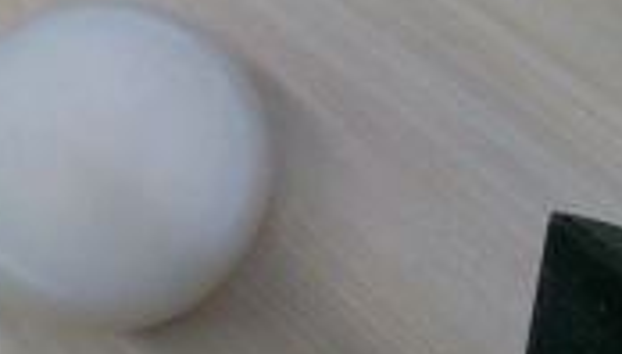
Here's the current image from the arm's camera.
farther item, the surface at (588, 62) vs the white ball near (105, 166): The surface at (588, 62)
farther item, the surface at (591, 84) vs the surface at (159, 337): The surface at (591, 84)
depth at the surface at (305, 312): 18cm
